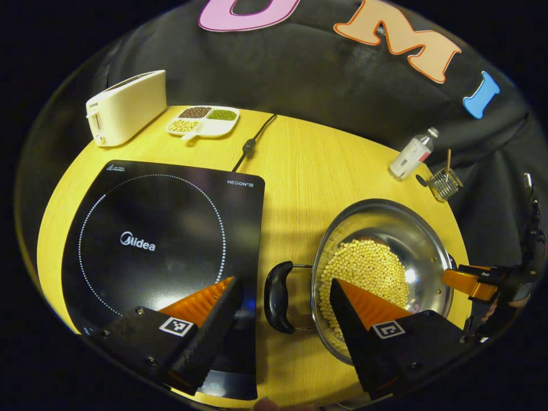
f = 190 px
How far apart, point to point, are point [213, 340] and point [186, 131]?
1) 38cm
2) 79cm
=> 1)
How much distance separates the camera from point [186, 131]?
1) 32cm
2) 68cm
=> 1)
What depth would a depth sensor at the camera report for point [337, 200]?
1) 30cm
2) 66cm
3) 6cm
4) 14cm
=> 1)
